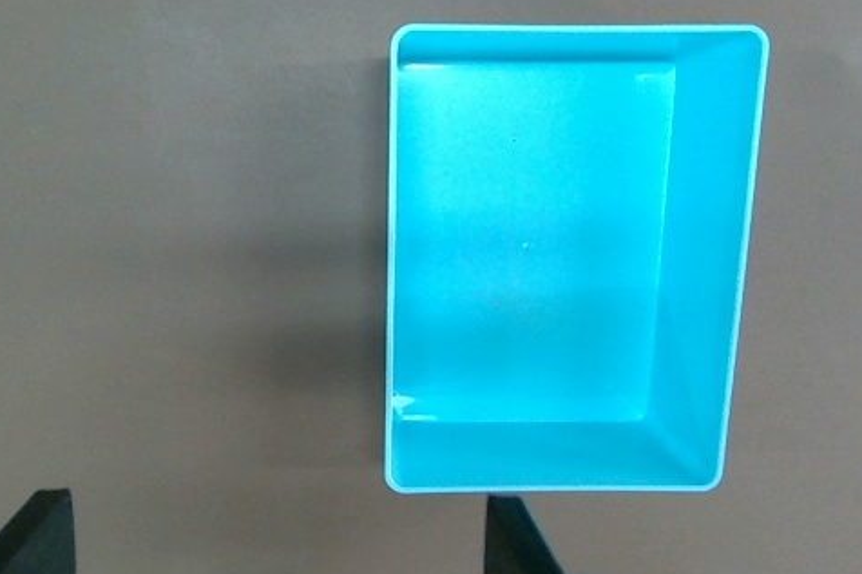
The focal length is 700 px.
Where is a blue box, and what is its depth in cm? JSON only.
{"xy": [571, 163], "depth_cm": 55.5}
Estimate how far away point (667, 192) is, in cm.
55.8
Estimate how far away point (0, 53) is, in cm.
54.2
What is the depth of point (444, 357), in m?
0.58
